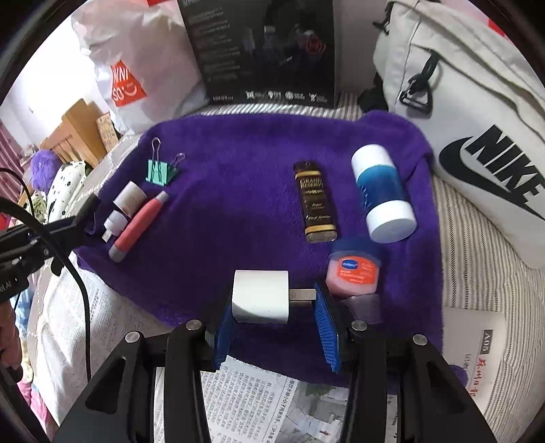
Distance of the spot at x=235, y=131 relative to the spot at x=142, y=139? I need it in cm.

14.1 centimeters

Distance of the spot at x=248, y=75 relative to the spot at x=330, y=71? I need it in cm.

11.7 centimeters

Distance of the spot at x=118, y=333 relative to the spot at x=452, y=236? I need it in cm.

32.0 centimeters

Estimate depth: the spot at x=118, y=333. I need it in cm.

13.6 centimeters

